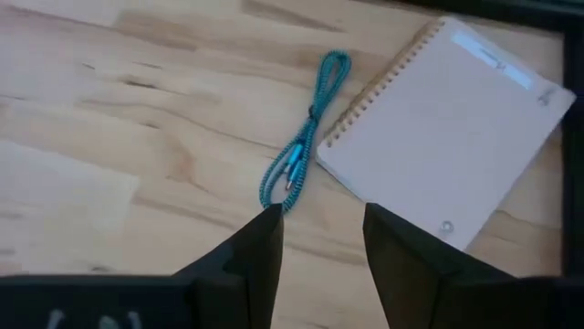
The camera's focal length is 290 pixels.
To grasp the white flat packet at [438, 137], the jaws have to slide right.
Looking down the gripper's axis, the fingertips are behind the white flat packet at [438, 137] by 4.9 in.
